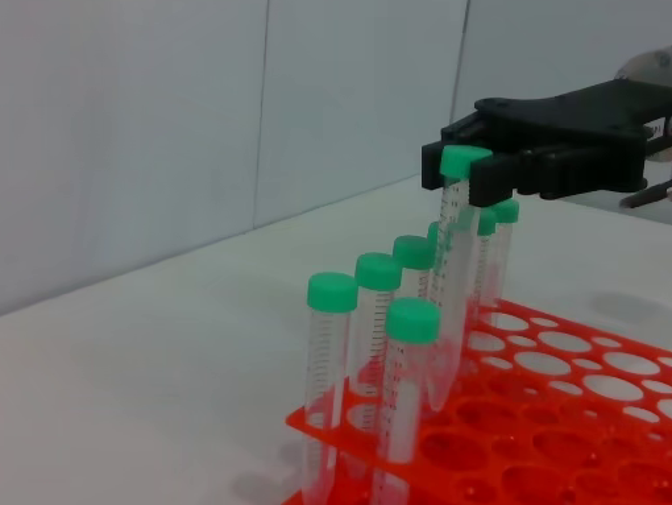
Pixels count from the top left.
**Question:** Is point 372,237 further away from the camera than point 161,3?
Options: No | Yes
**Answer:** Yes

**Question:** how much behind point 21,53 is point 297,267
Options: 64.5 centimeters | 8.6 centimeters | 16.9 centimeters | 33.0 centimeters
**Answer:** 16.9 centimeters

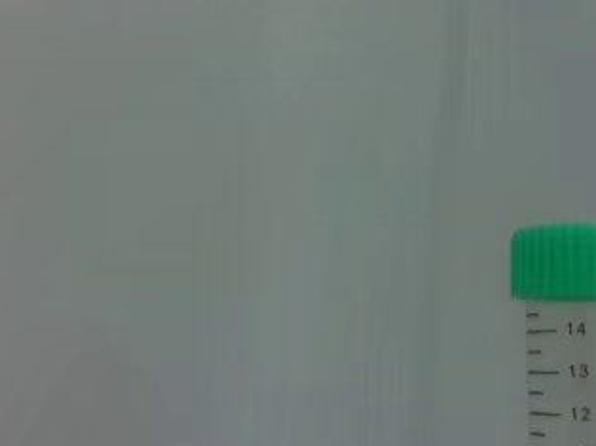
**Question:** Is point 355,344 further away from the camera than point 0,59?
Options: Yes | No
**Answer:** Yes

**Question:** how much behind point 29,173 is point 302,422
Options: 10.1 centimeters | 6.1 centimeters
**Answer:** 10.1 centimeters

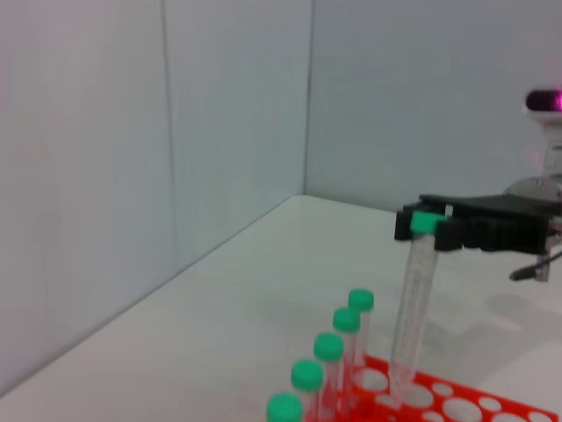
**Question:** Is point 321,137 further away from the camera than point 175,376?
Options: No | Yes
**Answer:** Yes

